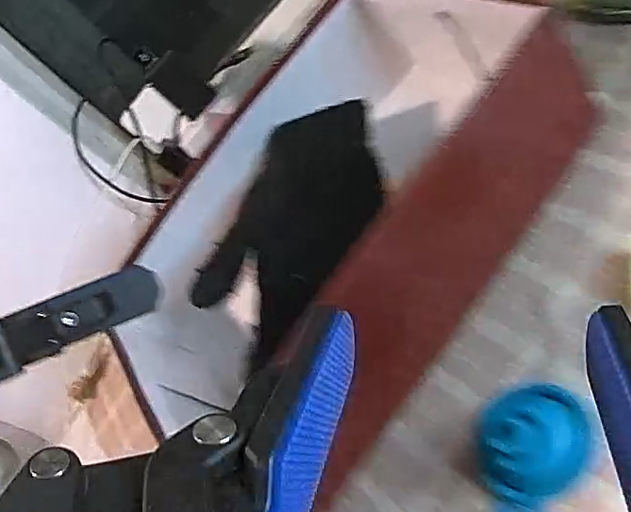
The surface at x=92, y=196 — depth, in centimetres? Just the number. 52
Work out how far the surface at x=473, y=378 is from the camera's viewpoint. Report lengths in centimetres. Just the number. 31
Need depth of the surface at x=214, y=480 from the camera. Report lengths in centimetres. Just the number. 8
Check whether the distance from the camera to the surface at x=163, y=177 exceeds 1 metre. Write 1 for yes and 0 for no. 0
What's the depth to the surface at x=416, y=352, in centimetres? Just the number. 31
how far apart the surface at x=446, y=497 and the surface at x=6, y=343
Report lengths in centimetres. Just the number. 23
